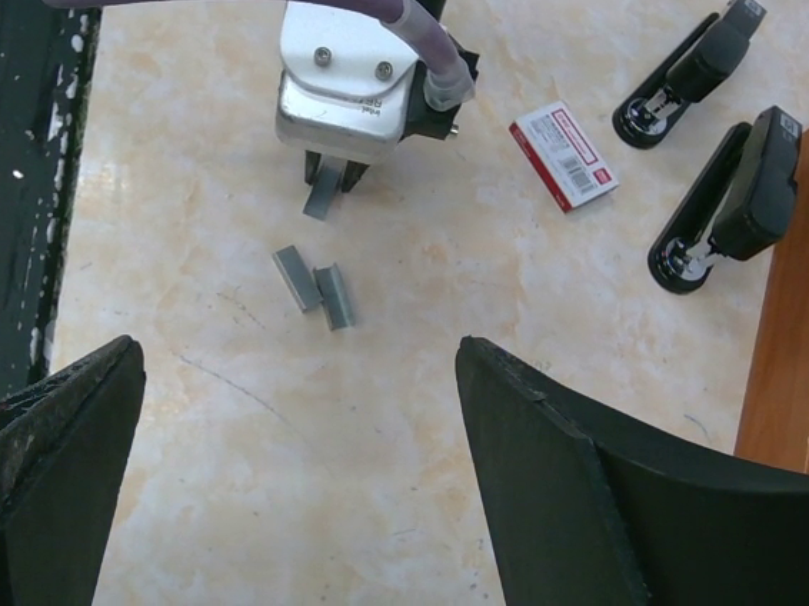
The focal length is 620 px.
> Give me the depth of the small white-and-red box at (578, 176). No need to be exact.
The depth is 39 cm.
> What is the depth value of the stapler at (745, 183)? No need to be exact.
35 cm, roughly.
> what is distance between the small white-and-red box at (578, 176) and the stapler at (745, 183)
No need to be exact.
Best guess: 9 cm.
